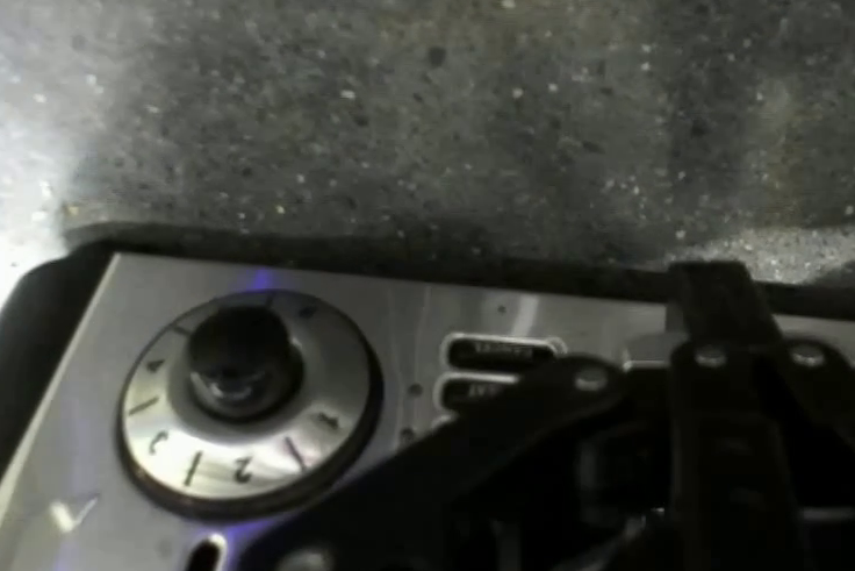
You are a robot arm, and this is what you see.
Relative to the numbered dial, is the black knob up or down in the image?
up
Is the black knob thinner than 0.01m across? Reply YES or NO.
NO.
